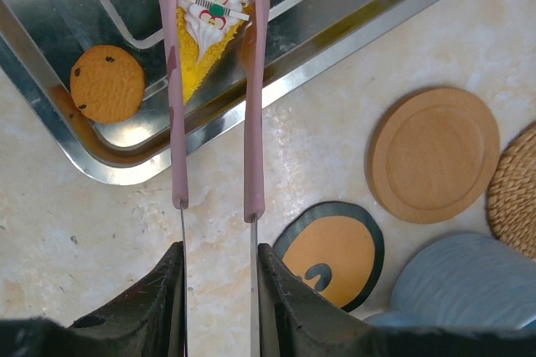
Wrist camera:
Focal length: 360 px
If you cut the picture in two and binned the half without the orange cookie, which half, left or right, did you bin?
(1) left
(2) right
(2)
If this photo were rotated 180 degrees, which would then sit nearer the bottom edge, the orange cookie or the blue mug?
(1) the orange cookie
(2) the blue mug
(1)
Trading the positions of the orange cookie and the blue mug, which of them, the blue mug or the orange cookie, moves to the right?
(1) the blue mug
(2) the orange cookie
(2)
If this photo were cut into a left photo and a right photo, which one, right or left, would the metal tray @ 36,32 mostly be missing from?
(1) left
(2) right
(2)
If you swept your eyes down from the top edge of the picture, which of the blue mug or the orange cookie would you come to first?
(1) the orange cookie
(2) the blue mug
(1)
